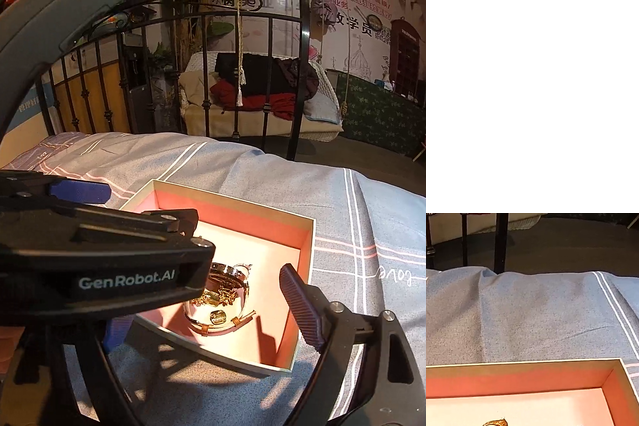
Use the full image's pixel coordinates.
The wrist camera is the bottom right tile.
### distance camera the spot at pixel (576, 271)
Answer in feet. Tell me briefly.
About 5.0 ft.

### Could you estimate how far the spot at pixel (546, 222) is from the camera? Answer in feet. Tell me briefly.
The depth is 7.0 ft.

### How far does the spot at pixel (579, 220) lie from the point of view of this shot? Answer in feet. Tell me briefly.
The depth is 7.8 ft.

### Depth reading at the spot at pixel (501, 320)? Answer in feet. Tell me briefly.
It's 1.0 ft away.

